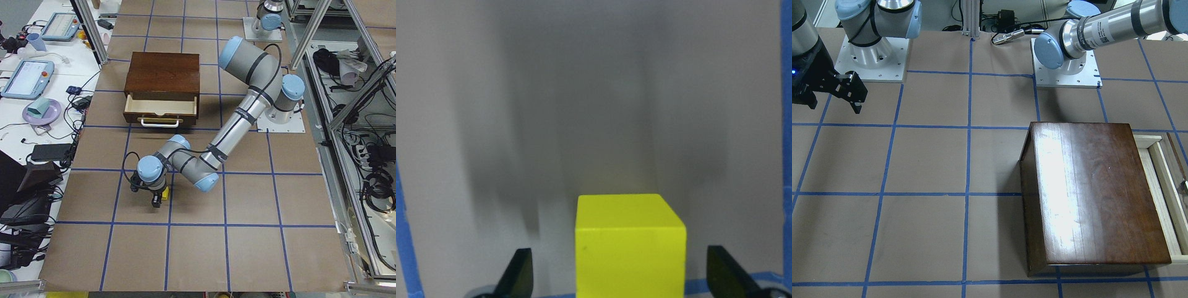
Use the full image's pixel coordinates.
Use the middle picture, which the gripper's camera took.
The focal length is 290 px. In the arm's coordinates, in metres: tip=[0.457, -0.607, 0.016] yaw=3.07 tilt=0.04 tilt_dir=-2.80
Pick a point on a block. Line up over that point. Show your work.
Block: at (629, 239)
Where the gripper would land: (618, 253)
Error right in the image ≈ 0.003 m
Error up in the image ≈ 0.020 m
Image right, in the arm's axes = (cos(yaw), sin(yaw)) = (cos(3.07), sin(3.07)) = (-0.997, 0.072)
Image up, in the arm's axes = (-sin(yaw), cos(yaw)) = (-0.072, -0.997)
Move = error right × image right + error up × image up = 0.003 × (-0.997, 0.072) + 0.020 × (-0.072, -0.997) = (-0.004, -0.020) m
New position = tip + move = (0.457, -0.607) + (-0.004, -0.020) = (0.453, -0.627) m
Length of the move = √((-0.004)² + (-0.020)²) = 0.02040 m
Lined up already (within 0.02 m)? 0.02040 ≥ 0.02, so no
